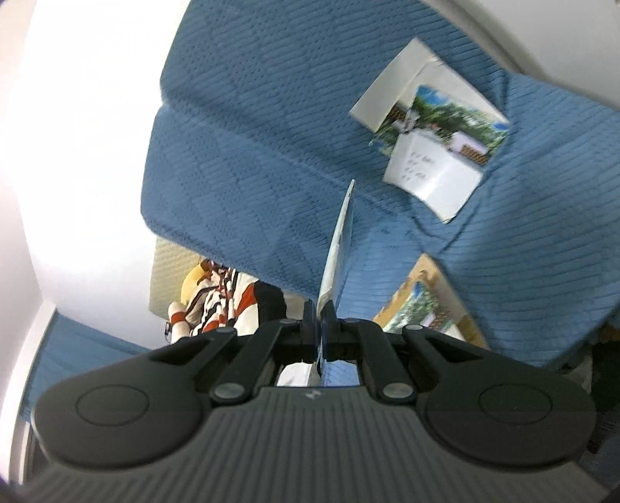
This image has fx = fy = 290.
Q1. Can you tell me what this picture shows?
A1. A black gripper is held in front of furniture draped in blue quilted fabric, with printed papers or cards lying on it and a patterned cloth off to the side.

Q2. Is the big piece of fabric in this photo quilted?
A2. Yes, it has a quilted pattern.

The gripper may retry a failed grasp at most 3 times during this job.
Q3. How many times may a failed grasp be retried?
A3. At most 3 times

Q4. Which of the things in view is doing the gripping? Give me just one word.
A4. Gripper

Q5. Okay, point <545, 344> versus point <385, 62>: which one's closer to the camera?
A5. point <545, 344>

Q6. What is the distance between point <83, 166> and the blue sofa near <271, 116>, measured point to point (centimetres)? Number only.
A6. 181.4

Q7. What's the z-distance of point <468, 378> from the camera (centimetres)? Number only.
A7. 5.6

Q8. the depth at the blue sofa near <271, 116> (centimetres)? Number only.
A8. 40.6

